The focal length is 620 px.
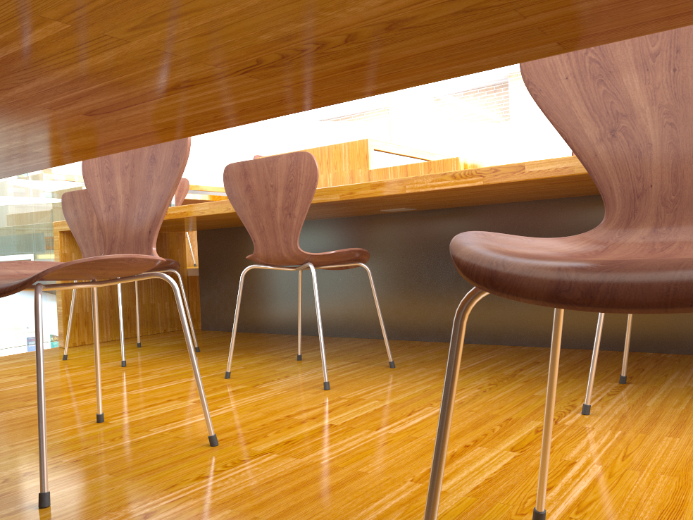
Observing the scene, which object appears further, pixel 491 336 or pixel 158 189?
pixel 491 336

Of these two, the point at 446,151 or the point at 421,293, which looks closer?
the point at 421,293

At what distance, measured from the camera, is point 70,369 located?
2.35 meters

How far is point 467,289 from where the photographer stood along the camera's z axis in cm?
253

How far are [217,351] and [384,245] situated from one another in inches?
33.5

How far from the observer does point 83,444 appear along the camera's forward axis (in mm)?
1356

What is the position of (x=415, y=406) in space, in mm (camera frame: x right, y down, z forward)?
(173, 363, 1554)

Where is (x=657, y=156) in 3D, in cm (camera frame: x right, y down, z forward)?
(36, -12, 73)

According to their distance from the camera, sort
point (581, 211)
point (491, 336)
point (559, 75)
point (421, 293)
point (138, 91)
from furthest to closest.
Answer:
point (421, 293)
point (491, 336)
point (581, 211)
point (559, 75)
point (138, 91)

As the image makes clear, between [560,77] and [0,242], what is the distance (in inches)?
106

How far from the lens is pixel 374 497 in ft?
3.24

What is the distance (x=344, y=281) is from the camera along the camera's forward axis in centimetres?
289

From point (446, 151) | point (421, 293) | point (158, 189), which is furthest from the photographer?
point (446, 151)

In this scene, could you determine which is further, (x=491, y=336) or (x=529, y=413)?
(x=491, y=336)

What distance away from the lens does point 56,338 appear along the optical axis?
9.88 feet

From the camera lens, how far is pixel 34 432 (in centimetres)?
147

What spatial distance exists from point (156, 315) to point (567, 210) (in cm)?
221

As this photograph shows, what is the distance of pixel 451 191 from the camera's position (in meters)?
1.84

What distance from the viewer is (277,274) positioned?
314 centimetres

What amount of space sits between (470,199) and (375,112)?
6.47 metres

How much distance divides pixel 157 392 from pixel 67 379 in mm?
483

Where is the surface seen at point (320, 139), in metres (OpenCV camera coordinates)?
(-0.36, -1.66, 8.64)

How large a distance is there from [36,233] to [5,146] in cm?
229
